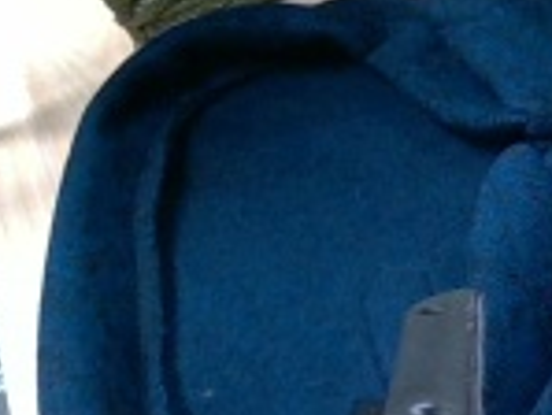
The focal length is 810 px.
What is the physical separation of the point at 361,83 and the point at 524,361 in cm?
13.5

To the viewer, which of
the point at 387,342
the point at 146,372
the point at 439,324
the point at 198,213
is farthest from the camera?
the point at 198,213

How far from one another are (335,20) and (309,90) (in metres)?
0.025

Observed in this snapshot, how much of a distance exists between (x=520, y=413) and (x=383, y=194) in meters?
0.091

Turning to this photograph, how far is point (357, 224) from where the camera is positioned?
9.19 inches

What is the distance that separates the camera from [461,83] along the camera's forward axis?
24.5cm

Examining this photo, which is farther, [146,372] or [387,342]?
[146,372]

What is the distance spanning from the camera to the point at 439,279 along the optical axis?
0.204 meters

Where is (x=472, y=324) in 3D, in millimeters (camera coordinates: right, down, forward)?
(23, 14, 93)

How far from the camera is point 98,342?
0.225 metres

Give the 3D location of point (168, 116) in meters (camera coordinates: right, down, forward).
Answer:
(-0.034, -0.030, 0.294)

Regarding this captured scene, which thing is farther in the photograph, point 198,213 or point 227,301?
point 198,213

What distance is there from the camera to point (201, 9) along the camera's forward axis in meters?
0.349

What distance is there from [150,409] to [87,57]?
221mm

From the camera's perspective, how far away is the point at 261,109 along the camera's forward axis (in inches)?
11.36

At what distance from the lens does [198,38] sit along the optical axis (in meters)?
0.292

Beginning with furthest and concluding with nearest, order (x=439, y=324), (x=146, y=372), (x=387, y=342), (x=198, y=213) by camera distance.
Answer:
(x=198, y=213), (x=146, y=372), (x=387, y=342), (x=439, y=324)

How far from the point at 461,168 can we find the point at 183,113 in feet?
0.354

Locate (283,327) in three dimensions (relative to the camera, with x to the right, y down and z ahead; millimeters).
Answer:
(2, 32, 219)

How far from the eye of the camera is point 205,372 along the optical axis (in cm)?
22.0

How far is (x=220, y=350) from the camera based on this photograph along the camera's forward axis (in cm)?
22.3

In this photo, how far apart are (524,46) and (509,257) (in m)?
0.091

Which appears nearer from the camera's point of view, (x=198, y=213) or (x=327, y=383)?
(x=327, y=383)
